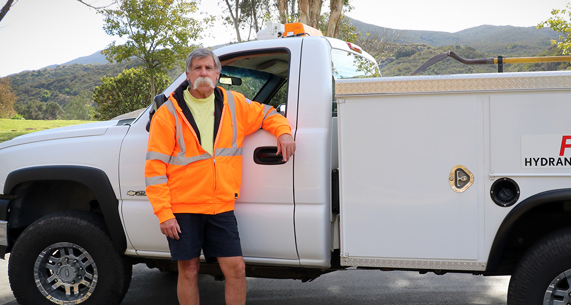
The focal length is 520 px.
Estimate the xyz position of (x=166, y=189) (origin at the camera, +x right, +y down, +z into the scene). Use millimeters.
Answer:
(-724, 226, 3249)

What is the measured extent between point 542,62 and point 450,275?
266 centimetres

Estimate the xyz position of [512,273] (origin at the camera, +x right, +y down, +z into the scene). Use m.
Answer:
(1.41, 0.75, 3.15)

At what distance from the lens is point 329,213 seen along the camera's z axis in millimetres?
3312

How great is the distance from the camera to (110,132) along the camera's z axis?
12.9ft

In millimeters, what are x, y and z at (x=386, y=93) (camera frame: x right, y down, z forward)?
(600, -352, 3091)

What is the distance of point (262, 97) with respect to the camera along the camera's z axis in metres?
4.62

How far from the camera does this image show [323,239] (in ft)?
10.8

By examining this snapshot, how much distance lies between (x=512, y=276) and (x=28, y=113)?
69.2 meters

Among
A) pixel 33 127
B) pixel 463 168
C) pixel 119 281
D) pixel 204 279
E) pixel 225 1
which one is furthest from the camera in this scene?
pixel 225 1

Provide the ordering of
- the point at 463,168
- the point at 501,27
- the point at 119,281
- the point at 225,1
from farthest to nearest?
the point at 501,27, the point at 225,1, the point at 119,281, the point at 463,168

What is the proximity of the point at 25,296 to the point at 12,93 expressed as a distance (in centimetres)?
6497

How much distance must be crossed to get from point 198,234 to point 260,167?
1.89ft

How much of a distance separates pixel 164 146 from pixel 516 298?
2277mm

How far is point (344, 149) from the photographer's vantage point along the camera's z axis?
3.19 meters

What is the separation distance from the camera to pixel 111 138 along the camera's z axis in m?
3.89

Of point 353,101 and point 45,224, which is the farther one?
point 45,224

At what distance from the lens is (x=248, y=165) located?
11.4 ft

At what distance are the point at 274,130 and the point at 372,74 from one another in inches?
59.3

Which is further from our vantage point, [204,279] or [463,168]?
[204,279]

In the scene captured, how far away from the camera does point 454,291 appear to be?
470cm

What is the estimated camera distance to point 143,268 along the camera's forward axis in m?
6.06

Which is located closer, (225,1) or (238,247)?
(238,247)
